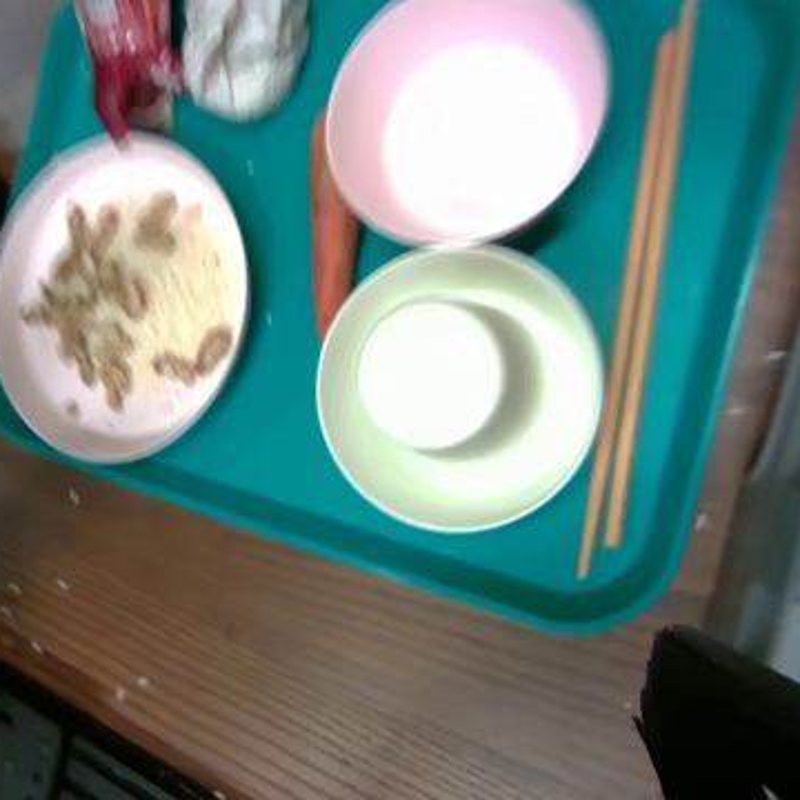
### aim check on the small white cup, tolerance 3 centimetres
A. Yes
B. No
B. No

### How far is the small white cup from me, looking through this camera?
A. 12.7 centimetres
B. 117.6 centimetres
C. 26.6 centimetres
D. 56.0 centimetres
C. 26.6 centimetres

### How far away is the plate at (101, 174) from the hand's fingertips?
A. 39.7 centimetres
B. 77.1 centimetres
A. 39.7 centimetres

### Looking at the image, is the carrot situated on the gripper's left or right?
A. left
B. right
B. right

